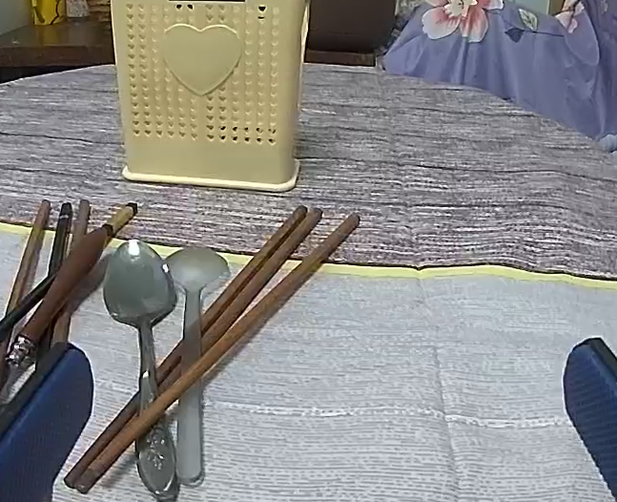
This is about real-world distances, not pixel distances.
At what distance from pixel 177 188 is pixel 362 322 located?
19.5 centimetres

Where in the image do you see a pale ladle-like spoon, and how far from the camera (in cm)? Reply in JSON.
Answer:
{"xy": [193, 355], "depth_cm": 25.4}

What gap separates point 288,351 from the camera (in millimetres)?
268

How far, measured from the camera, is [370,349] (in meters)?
0.268

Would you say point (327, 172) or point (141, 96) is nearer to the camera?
point (141, 96)

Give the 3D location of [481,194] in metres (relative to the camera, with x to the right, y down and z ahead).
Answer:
(0.129, -0.041, 0.424)

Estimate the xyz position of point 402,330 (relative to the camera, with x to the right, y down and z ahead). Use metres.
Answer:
(0.045, 0.039, 0.281)

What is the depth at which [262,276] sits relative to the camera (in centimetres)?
31.6

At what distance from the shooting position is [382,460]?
209 mm

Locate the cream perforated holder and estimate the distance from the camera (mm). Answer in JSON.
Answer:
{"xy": [212, 78], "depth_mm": 383}

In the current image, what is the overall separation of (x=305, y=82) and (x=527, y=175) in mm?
341

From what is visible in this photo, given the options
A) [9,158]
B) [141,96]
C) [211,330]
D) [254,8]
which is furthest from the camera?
[9,158]

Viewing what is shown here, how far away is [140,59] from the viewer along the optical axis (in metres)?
0.381

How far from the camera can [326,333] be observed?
0.916 ft

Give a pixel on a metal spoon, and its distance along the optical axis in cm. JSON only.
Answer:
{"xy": [140, 317], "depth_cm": 27.7}

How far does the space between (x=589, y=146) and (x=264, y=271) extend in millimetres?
389

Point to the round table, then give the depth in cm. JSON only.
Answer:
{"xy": [517, 422], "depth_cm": 22.6}

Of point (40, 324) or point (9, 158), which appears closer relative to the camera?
point (40, 324)

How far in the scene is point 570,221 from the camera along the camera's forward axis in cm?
38.0

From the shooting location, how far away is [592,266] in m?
0.337

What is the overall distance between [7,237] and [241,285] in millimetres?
162
